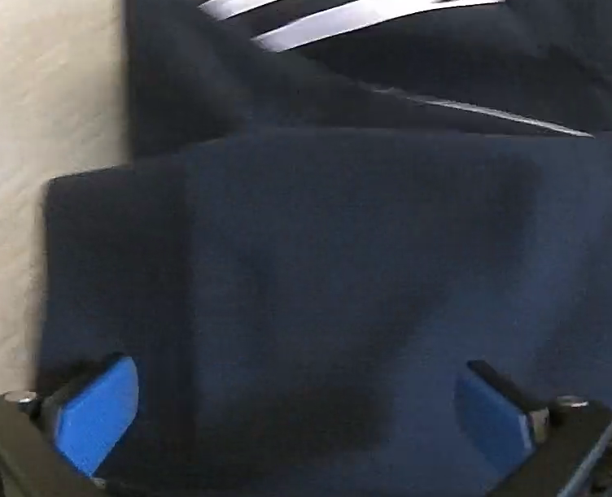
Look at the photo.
Prompt: How far back from the lens is the spot at (224,98) in centimetres?
Response: I'd say 21.9 cm.

Prompt: What's the camera's distance to the spot at (577,50) in centimetres?
Response: About 25.8 cm from the camera.

Prompt: Between the spot at (15,187) and the spot at (215,45), what's the distance in centimetres?
Response: Roughly 9.8 cm.

